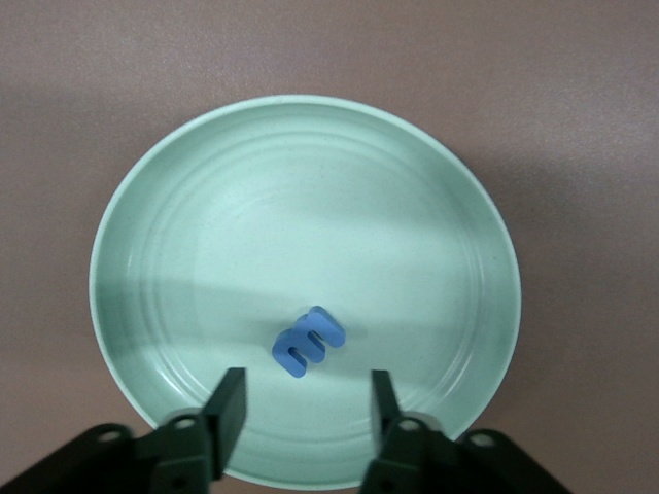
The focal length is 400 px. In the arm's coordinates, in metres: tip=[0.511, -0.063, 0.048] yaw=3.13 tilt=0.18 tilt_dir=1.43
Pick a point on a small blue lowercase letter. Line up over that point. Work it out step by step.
Small blue lowercase letter: at (308, 342)
Going straight down, the gripper lands at: (314, 349)
Gap right in the image: about -0.003 m
Gap up in the image: about 0.004 m
Image right, in the arm's axes = (cos(yaw), sin(yaw)) = (cos(3.13), sin(3.13)) = (-1.000, 0.012)
Image up, in the arm's axes = (-sin(yaw), cos(yaw)) = (-0.012, -1.000)
Move = gap right * image right + gap up * image up = -0.003 * (-1.000, 0.012) + 0.004 * (-0.012, -1.000) = (0.003, -0.004) m
New position = tip + move = (0.511, -0.063) + (0.003, -0.004) = (0.514, -0.067) m
Length of the move = sqrt(0.003^2 + (-0.004)^2) = 0.005 m
Already lined up (within 0.02 m)? 0.005 < 0.02, so yes
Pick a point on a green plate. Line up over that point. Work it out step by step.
Green plate: at (206, 206)
Going straight down, the gripper lands at: (314, 349)
Gap right in the image: about -0.050 m
Gap up in the image: about 0.074 m
Image right, in the arm's axes = (cos(yaw), sin(yaw)) = (cos(3.13), sin(3.13)) = (-1.000, 0.012)
Image up, in the arm's axes = (-sin(yaw), cos(yaw)) = (-0.012, -1.000)
Move = gap right * image right + gap up * image up = -0.050 * (-1.000, 0.012) + 0.074 * (-0.012, -1.000) = (0.049, -0.075) m
New position = tip + move = (0.511, -0.063) + (0.049, -0.075) = (0.560, -0.138) m
Length of the move = sqrt(0.049^2 + (-0.075)^2) = 0.090 m
Already lined up (within 0.02 m)? 0.090 >= 0.02, so no
